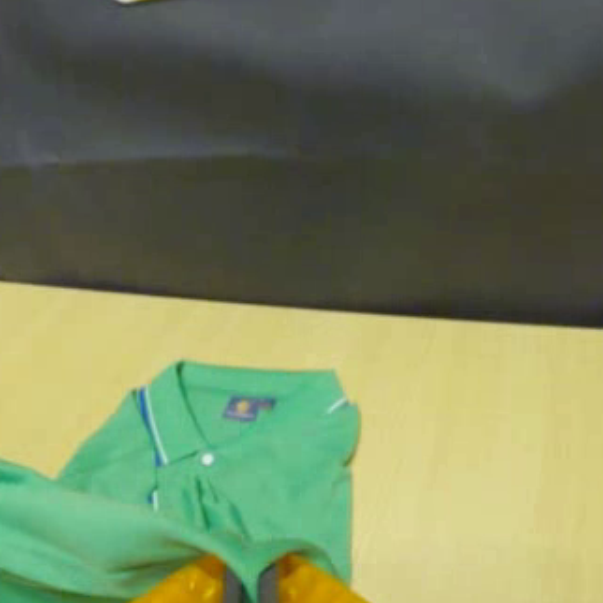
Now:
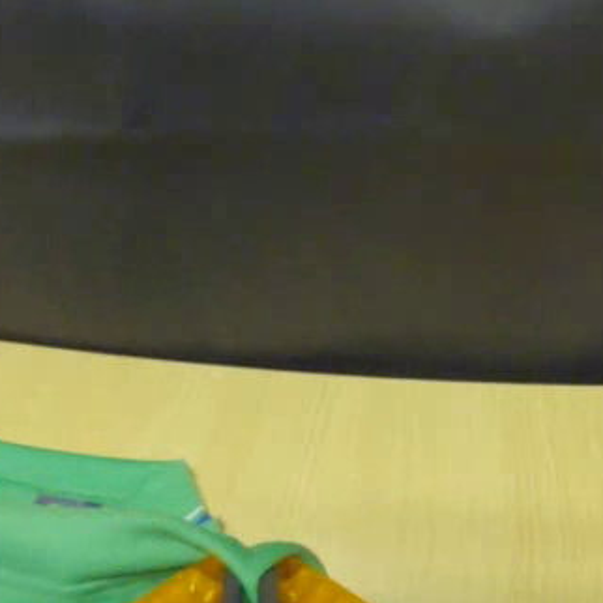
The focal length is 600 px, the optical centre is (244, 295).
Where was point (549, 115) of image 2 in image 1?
[564, 147]
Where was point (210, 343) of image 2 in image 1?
[346, 299]
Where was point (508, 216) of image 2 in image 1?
[542, 211]
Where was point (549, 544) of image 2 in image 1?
[570, 427]
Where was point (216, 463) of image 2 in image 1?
[347, 381]
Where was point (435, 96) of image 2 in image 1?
[492, 137]
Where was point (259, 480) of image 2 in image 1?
[381, 384]
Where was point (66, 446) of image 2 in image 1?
[247, 366]
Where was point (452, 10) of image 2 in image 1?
[501, 84]
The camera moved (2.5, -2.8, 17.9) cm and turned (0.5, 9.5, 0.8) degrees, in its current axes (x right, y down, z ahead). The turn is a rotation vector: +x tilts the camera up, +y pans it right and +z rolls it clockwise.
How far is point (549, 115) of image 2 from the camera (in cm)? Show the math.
In image 1: (564, 147)
Lens distortion: too large to triangulate
Depth by eye ≈ 24.1 cm
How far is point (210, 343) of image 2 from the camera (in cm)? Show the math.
In image 1: (346, 299)
Lens distortion: too large to triangulate
Depth by eye ≈ 40.4 cm
